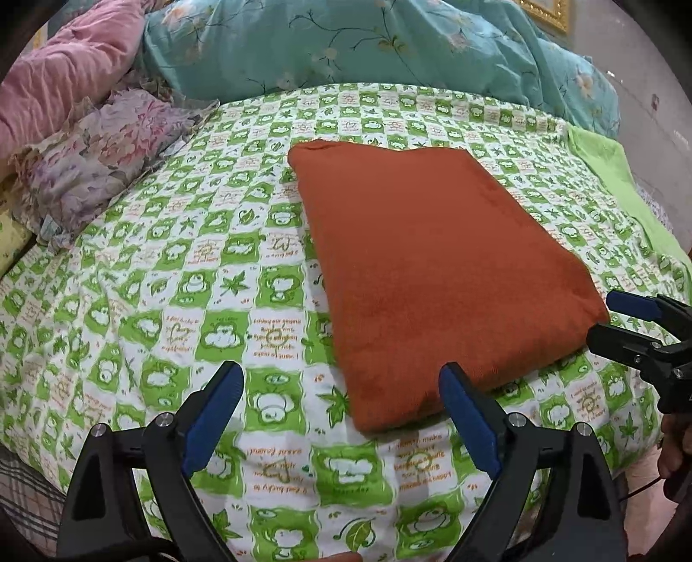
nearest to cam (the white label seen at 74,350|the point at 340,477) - Not in view
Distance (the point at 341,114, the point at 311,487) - 0.52 meters
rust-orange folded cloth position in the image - 437,268
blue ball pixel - Not in the image
